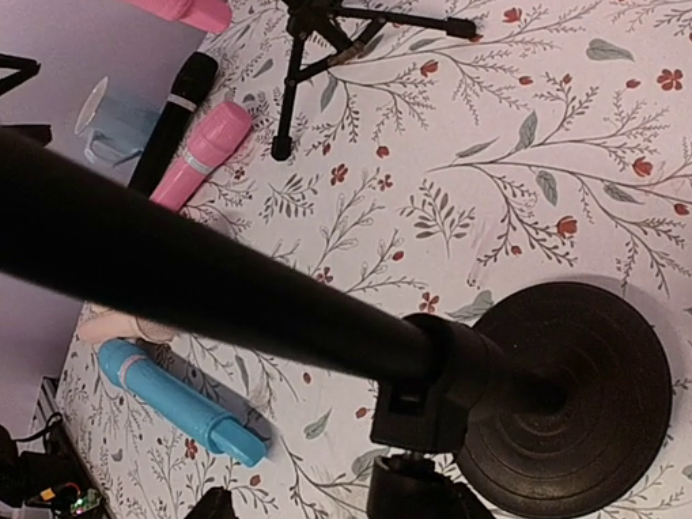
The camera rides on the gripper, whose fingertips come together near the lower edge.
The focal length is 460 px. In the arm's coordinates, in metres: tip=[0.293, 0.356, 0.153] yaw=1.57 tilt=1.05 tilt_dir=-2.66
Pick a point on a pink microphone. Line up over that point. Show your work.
Pink microphone: at (214, 140)
Where the gripper would land: (515, 476)
Offset right in the picture ≈ -0.224 m
Offset up in the picture ≈ 0.301 m
Picture right, in the arm's axes = (cos(yaw), sin(yaw)) = (cos(1.57), sin(1.57)) = (0.001, 1.000)
Picture up, in the arm's axes = (-sin(yaw), cos(yaw)) = (-1.000, 0.001)
Move = offset right × picture right + offset up × picture up = -0.224 × (0.001, 1.000) + 0.301 × (-1.000, 0.001) = (-0.301, -0.224) m
New position = tip + move = (0.293, 0.356) + (-0.301, -0.224) = (-0.008, 0.132) m
Distance to move = √((-0.301)² + (-0.224)²) = 0.375 m
Already lined up (within 0.02 m)? 0.375 ≥ 0.02, so no
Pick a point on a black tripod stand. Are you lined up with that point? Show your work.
Black tripod stand: at (317, 14)
Where the gripper would land: (515, 476)
Offset right in the picture ≈ -0.064 m
Offset up in the picture ≈ 0.316 m
Picture right, in the arm's axes = (cos(yaw), sin(yaw)) = (cos(1.57), sin(1.57)) = (0.001, 1.000)
Picture up, in the arm's axes = (-sin(yaw), cos(yaw)) = (-1.000, 0.001)
Move = offset right × picture right + offset up × picture up = -0.064 × (0.001, 1.000) + 0.316 × (-1.000, 0.001) = (-0.316, -0.064) m
New position = tip + move = (0.293, 0.356) + (-0.316, -0.064) = (-0.023, 0.292) m
Distance to move = √((-0.316)² + (-0.064)²) = 0.322 m
Lined up (within 0.02 m)? 0.322 ≥ 0.02, so no
